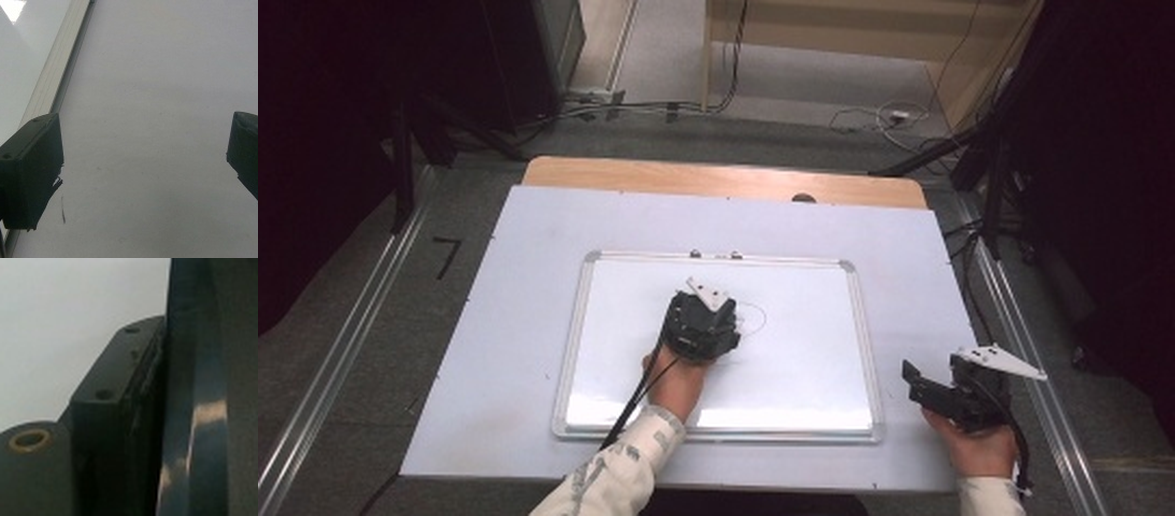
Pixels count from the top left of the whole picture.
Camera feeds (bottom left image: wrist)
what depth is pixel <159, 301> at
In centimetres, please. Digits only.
13.0
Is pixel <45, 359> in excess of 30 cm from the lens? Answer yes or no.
no
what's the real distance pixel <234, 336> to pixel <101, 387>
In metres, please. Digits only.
0.025
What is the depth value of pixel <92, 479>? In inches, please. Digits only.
2.9
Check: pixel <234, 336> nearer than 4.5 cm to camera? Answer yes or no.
no
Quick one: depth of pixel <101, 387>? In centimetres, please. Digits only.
7.2
